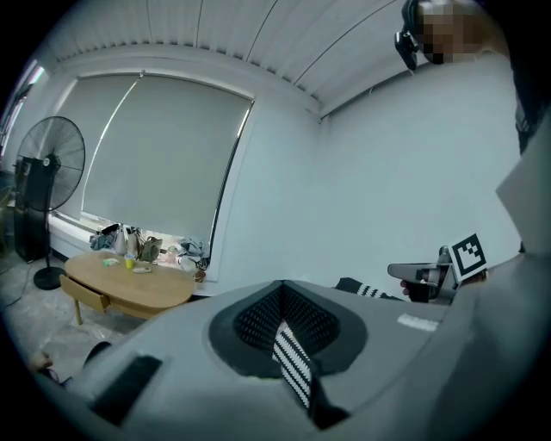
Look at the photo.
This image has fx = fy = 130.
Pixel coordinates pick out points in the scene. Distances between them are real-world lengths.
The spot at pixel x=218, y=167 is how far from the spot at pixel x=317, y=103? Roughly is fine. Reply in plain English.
My estimate is 1.7 metres.
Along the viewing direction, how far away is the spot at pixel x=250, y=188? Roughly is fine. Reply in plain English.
Roughly 1.3 metres from the viewpoint.
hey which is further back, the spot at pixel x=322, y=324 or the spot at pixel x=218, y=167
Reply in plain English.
Probably the spot at pixel x=218, y=167.
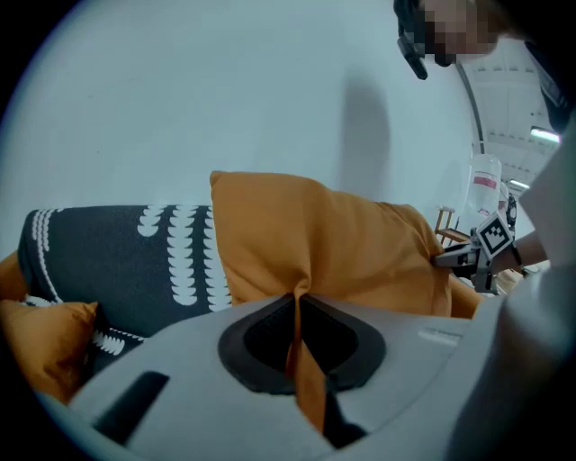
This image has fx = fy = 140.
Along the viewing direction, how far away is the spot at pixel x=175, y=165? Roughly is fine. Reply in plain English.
Roughly 0.2 metres from the viewpoint.
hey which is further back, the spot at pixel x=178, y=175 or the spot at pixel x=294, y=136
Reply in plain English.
Probably the spot at pixel x=294, y=136.
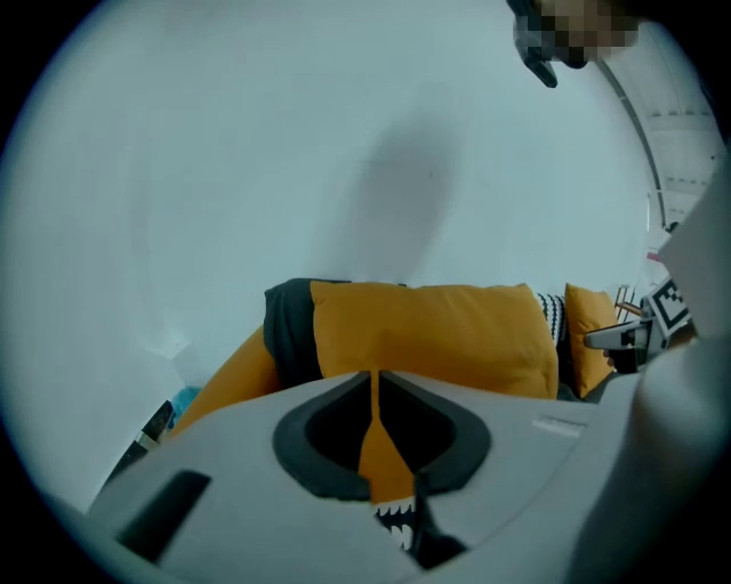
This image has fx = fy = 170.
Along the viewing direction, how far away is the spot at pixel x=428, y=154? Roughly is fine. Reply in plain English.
Roughly 0.3 metres from the viewpoint.
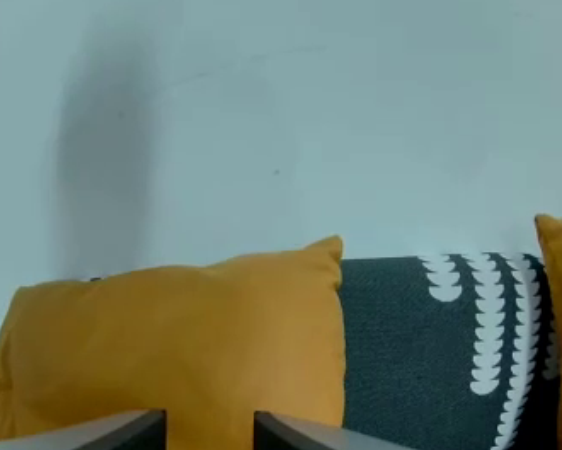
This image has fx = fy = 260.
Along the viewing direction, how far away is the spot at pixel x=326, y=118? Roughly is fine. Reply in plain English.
Roughly 0.4 metres from the viewpoint.
